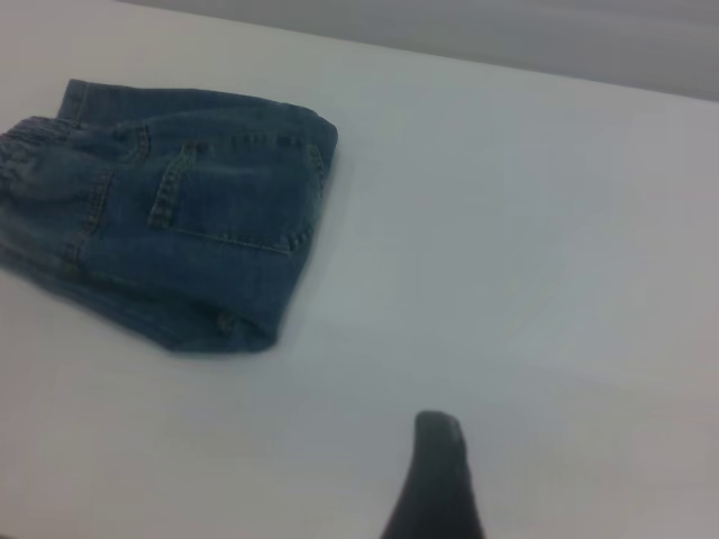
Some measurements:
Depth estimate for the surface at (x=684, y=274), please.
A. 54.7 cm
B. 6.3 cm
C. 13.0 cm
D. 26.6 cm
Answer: A
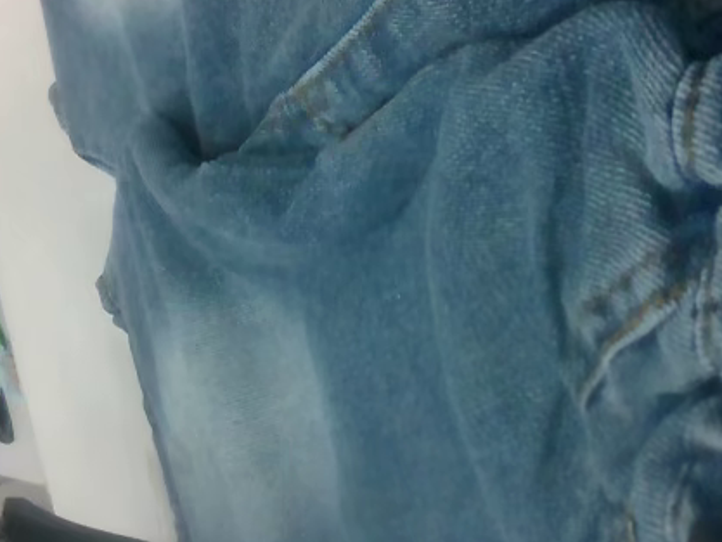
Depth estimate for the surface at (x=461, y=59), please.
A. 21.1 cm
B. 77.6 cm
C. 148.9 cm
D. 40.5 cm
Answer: A
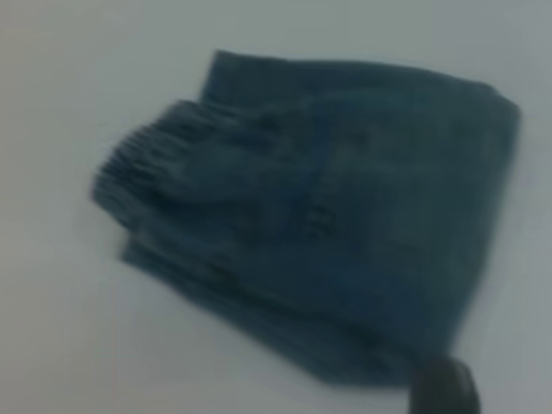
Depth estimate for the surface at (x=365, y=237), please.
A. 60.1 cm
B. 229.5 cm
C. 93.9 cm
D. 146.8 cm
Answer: A
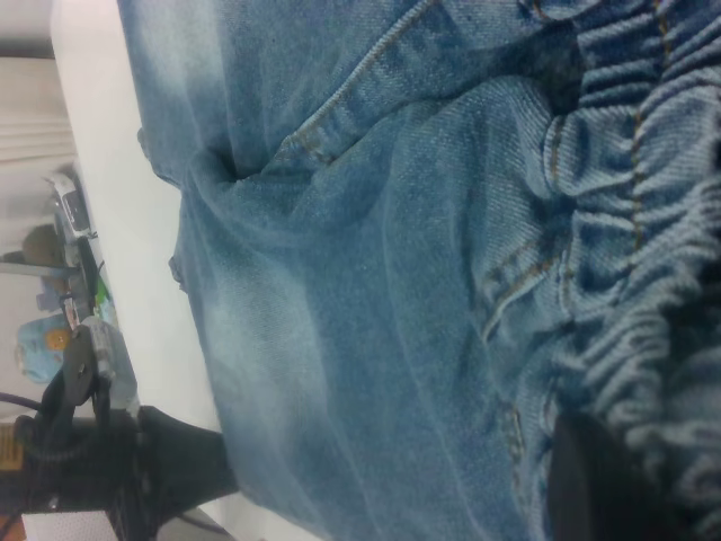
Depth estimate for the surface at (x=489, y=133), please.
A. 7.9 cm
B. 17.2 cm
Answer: B
